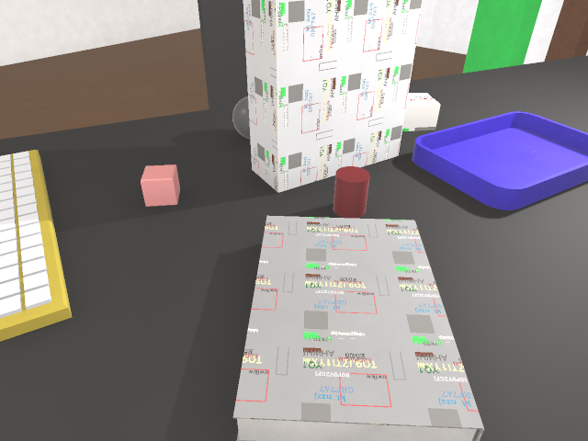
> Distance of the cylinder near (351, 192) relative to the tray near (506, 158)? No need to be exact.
25 cm
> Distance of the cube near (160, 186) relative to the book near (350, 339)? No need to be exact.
26 cm
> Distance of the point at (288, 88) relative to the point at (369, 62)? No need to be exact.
10 cm
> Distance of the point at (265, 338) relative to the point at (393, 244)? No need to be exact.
14 cm
